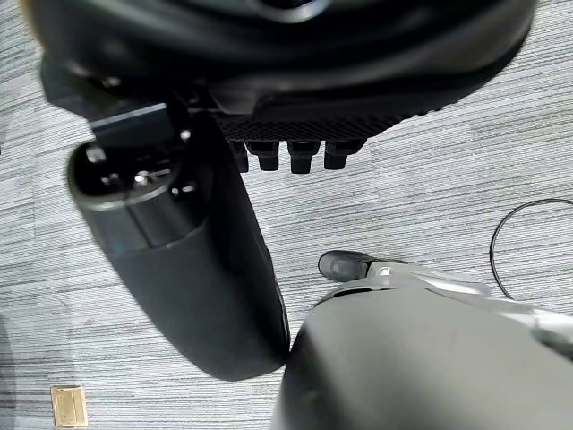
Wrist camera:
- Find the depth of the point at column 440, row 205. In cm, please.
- 56.9 centimeters
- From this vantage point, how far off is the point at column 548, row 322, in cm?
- 10.8 centimeters
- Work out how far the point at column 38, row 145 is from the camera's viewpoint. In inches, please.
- 31.2 inches
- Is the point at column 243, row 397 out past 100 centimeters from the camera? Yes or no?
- no
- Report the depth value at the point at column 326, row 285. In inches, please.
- 23.9 inches
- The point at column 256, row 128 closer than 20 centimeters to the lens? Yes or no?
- yes
